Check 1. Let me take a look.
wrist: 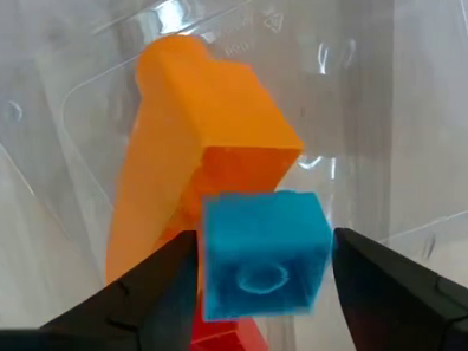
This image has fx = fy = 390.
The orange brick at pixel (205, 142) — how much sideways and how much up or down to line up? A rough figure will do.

I'd say 2 cm to the left and 3 cm up.

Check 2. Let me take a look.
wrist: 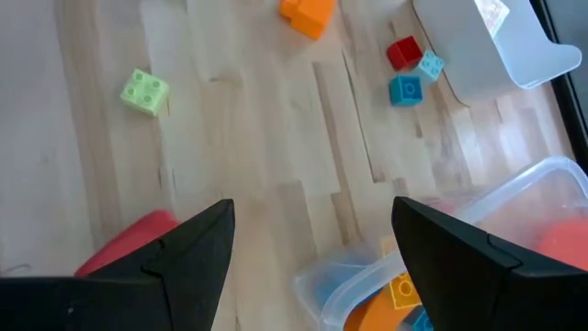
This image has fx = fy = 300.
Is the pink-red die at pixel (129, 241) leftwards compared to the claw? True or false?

true

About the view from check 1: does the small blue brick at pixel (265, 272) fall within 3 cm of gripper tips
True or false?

true

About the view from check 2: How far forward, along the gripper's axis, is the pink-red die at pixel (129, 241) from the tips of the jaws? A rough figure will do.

Looks like 8 cm.

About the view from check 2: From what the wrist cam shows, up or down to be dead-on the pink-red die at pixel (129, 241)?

Down, in its own frame.

